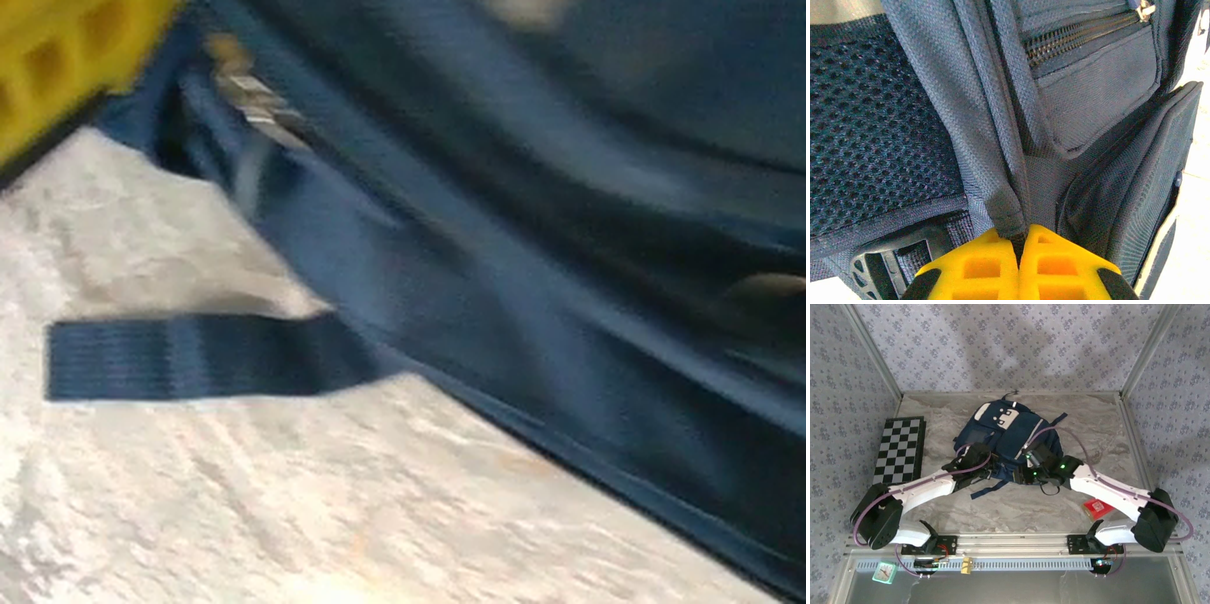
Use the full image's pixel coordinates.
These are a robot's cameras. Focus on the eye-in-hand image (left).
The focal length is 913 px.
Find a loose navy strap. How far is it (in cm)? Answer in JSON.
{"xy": [199, 355], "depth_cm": 26.3}
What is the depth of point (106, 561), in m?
0.28
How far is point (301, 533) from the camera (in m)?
0.26
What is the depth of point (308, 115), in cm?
13.8
